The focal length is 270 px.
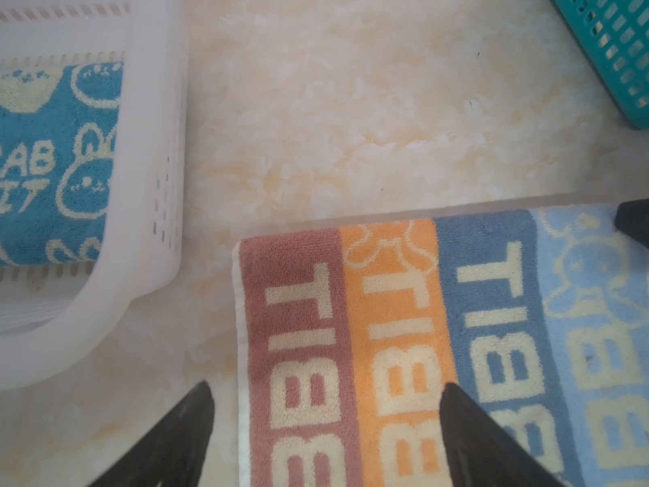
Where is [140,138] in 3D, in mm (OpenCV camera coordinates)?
(-61, -33, 91)

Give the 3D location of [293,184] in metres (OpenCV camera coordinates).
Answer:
(-0.023, -0.041, 0.201)

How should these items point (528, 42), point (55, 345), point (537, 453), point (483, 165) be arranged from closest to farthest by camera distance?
point (55, 345), point (537, 453), point (483, 165), point (528, 42)

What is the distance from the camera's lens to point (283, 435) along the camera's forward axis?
16.6 centimetres

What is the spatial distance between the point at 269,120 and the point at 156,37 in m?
0.115

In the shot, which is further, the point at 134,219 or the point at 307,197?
the point at 307,197

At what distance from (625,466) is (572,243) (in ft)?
0.407

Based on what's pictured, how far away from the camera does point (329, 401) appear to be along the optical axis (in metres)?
0.170

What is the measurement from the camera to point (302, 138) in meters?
0.209

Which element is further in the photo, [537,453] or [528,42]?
[528,42]

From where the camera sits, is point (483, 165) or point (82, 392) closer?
point (82, 392)

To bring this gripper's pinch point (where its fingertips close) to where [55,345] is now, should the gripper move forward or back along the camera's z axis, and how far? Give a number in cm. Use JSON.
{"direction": "back", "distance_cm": 1.7}

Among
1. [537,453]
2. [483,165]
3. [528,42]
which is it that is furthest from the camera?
[528,42]

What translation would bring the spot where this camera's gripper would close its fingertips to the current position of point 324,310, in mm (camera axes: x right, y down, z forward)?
(1, -10, 84)

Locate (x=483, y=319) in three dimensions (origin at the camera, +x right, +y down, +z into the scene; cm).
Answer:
(10.3, 4.6, 17.8)

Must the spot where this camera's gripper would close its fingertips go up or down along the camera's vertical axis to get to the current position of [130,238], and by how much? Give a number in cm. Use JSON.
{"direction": "up", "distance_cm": 5.2}

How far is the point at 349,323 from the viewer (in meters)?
0.177

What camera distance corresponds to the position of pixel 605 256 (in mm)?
179

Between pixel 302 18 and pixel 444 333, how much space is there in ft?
0.851

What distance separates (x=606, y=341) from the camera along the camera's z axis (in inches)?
6.98

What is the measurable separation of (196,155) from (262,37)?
11.2 centimetres

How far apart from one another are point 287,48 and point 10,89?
7.67 inches

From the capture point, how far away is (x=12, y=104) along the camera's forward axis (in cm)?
18.3

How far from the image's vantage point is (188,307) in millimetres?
182

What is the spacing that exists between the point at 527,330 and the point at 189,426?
0.645 ft

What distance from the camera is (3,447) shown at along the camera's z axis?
16.2 centimetres

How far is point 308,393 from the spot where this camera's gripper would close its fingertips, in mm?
85
